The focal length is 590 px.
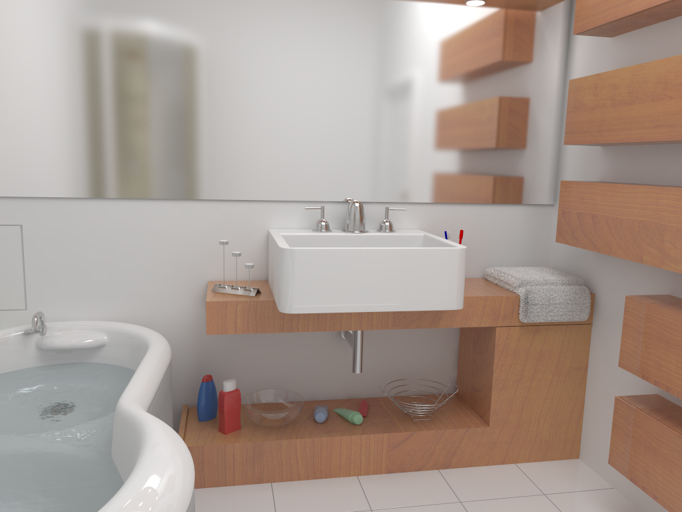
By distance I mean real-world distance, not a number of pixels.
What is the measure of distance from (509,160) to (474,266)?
489 millimetres

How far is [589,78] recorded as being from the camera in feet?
7.02

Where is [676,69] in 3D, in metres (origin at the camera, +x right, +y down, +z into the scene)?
(0.98, -0.55, 1.73)

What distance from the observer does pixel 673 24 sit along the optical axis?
196cm

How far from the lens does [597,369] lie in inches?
93.1

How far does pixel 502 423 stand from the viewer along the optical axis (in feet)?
7.83

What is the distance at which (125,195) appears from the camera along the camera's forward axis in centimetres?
230

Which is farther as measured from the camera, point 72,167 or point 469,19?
point 469,19

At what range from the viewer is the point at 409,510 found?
6.83 ft

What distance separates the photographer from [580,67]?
2466mm

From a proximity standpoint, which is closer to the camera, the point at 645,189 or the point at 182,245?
the point at 645,189

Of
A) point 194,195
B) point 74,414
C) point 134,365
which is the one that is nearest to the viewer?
point 74,414

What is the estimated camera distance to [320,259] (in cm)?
194

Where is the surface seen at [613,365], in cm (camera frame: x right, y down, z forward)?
(104, 42, 226)

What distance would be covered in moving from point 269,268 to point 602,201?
4.15 ft

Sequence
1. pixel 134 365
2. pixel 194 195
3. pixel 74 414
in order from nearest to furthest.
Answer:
pixel 74 414
pixel 134 365
pixel 194 195

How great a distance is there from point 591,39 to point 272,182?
142 cm

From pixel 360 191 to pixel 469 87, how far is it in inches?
25.1

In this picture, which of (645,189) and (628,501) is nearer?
(645,189)

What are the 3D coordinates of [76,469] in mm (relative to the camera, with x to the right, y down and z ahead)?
(-655, 528, 1460)

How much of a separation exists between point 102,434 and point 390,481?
1116 mm

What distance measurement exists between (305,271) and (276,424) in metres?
0.69

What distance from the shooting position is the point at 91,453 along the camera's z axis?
1.55 meters
